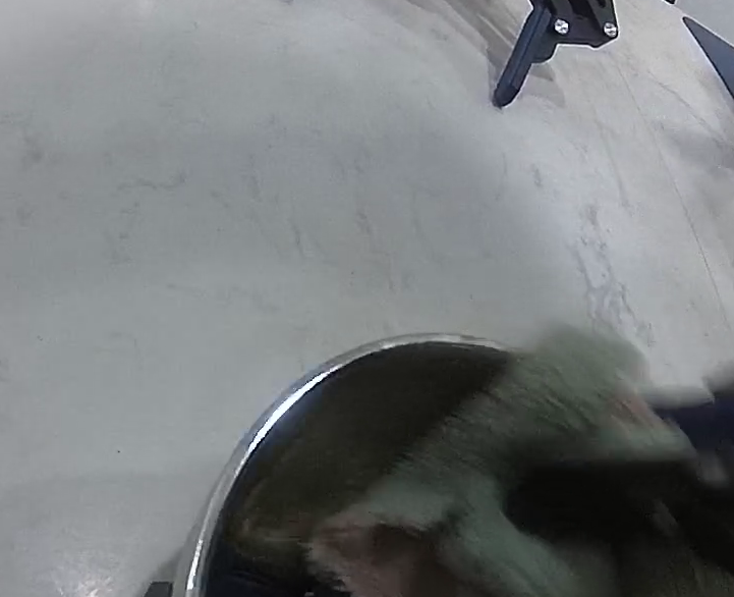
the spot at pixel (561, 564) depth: 5.7 in
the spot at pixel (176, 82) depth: 10.4 in
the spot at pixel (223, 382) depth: 7.9 in
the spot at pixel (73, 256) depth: 8.0 in
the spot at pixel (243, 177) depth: 9.8 in
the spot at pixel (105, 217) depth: 8.5 in
